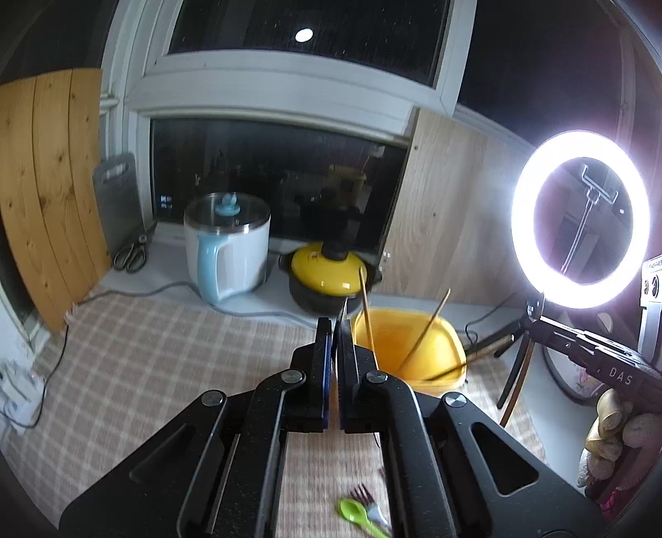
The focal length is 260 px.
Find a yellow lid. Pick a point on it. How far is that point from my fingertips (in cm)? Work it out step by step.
Where the fingertips would meet: pixel (331, 328), depth ~ 13.1 cm
Yellow lid: pixel (320, 273), depth ~ 43.7 cm
Ahead = object depth - fingertip depth = 43.7 - 13.1 = 30.6 cm
Right of the fingertips ~ -1.9 cm
Down from the fingertips ~ -1.5 cm
Straight-line distance = sqrt(ahead**2 + right**2 + down**2) = sqrt(30.6**2 + (-1.9)**2 + (-1.5)**2) = 30.7 cm
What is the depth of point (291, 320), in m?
0.45
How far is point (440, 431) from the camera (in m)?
0.06
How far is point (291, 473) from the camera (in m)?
0.23
